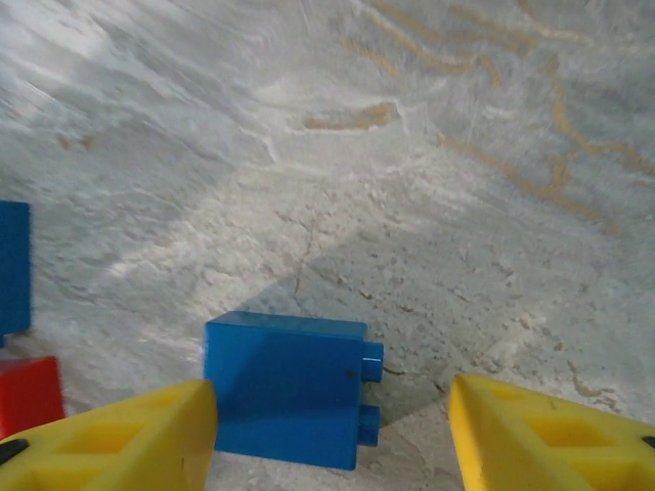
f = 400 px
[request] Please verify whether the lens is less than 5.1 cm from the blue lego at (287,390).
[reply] No.
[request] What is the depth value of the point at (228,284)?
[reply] Approximately 11.0 cm.
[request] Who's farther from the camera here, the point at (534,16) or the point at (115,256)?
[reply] The point at (115,256).
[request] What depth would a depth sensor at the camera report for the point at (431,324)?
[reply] Approximately 10.2 cm.
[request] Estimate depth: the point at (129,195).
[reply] Approximately 11.4 cm.
